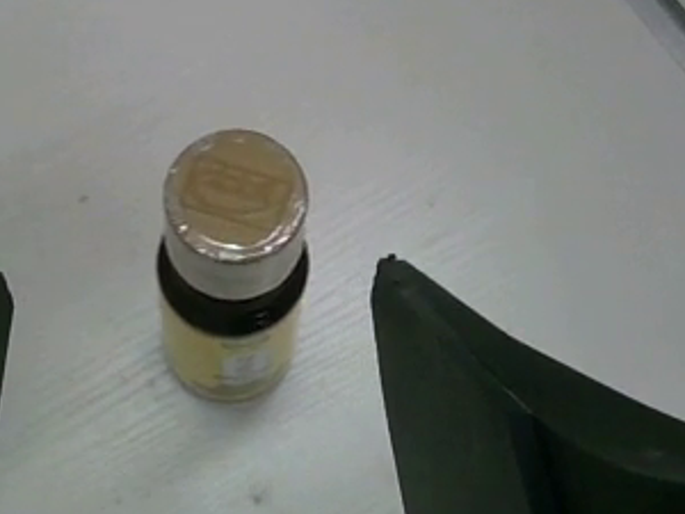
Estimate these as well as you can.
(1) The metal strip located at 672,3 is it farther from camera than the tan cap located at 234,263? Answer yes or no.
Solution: Yes
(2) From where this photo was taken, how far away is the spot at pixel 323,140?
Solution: Measured from the camera, the spot at pixel 323,140 is 34.1 centimetres away.
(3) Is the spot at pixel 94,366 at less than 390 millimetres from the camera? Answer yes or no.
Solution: Yes
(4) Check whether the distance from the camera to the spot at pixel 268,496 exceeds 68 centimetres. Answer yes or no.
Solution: No
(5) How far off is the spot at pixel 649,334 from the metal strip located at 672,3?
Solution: Taking depth into account, the metal strip located at 672,3 and the spot at pixel 649,334 are 14.2 centimetres apart.
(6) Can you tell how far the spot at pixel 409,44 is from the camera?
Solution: From the viewpoint of this photo, the spot at pixel 409,44 is 35.7 centimetres away.
